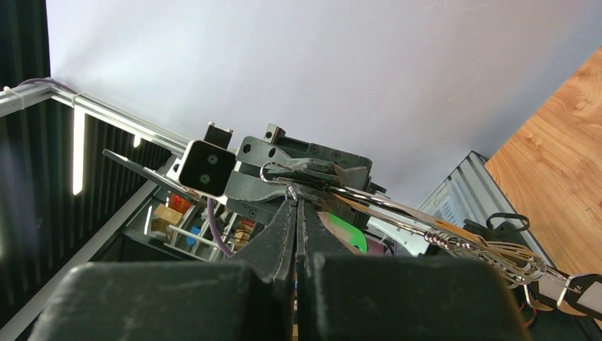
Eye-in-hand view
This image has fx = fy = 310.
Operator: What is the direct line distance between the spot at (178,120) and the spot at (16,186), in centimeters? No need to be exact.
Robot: 265 cm
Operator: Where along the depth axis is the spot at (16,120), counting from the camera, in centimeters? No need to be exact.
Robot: 219 cm
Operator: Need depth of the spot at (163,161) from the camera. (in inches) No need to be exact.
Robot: 164 in
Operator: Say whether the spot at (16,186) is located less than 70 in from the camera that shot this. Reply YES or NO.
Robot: NO
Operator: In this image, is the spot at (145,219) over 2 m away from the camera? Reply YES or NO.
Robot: YES
